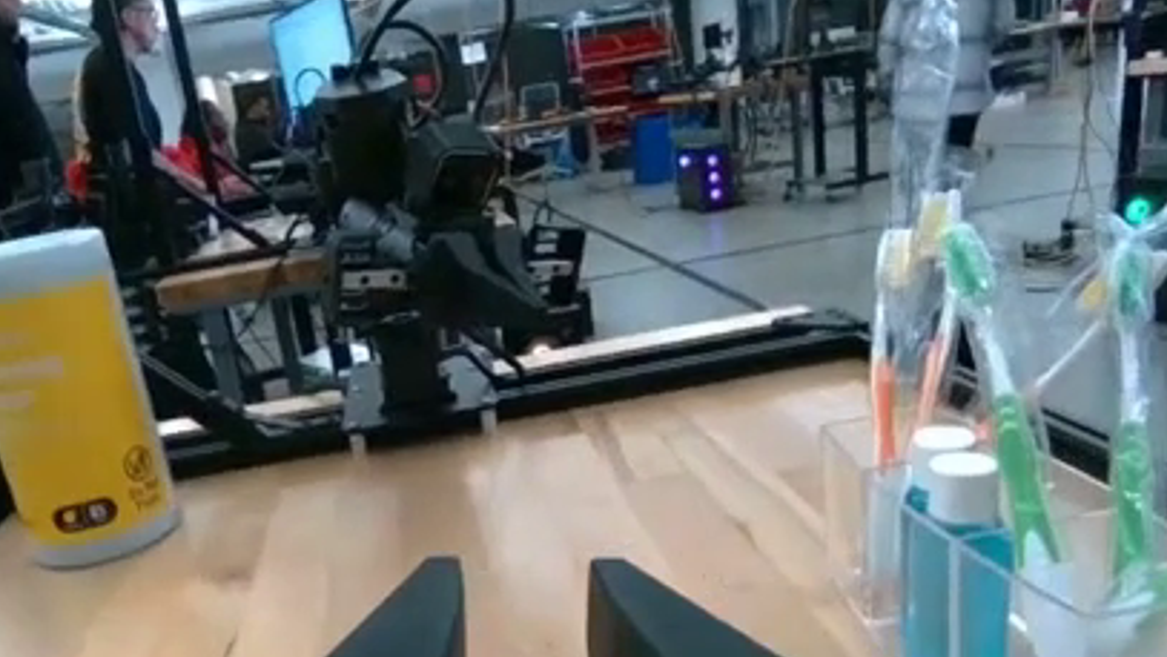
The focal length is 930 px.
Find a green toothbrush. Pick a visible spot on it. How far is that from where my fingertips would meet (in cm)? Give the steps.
Where the fingertips would meet: pixel (539, 600), depth ≈ 10.9 cm
Green toothbrush: pixel (964, 251), depth ≈ 33.8 cm
Ahead = object depth − fingertip depth = 33.8 − 10.9 = 22.9 cm
Right of the fingertips ≈ 17.8 cm
Down from the fingertips ≈ -8.8 cm
Distance = √(ahead² + right² + down²) = √(22.9² + 17.8² + (-8.8)²) = 30.3 cm
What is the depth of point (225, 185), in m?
3.02
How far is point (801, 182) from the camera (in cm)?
620.2
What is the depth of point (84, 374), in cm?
59.6
